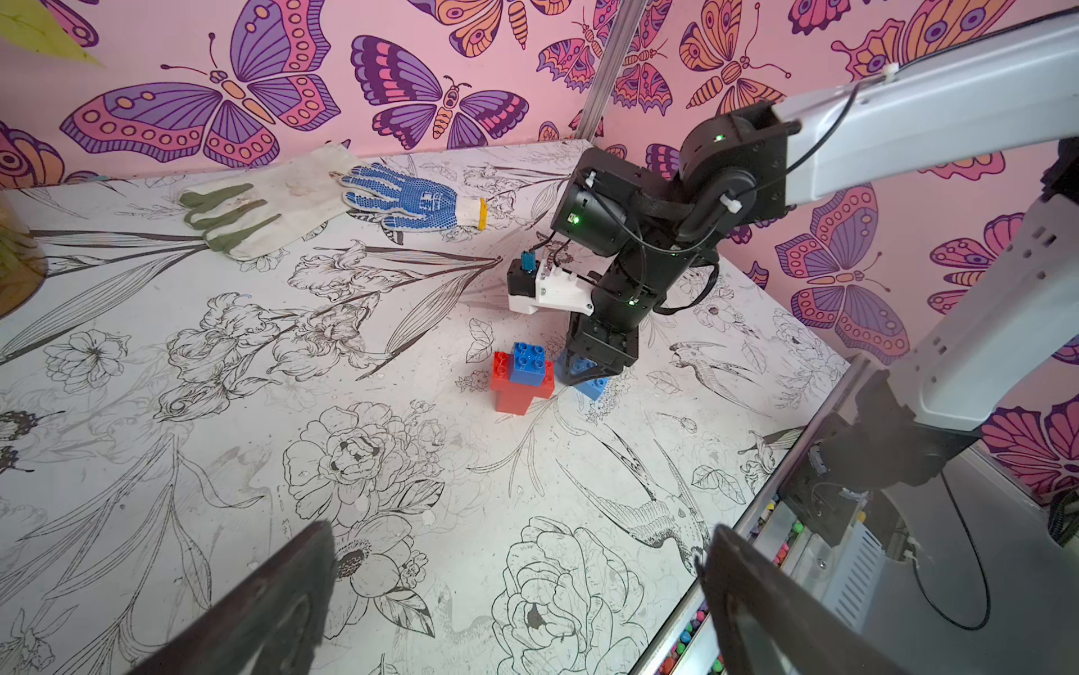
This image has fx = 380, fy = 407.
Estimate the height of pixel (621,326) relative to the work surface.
~10.9 cm
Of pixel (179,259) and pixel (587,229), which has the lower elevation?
Pixel (179,259)
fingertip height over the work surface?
~25.5 cm
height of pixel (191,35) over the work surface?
~13.7 cm
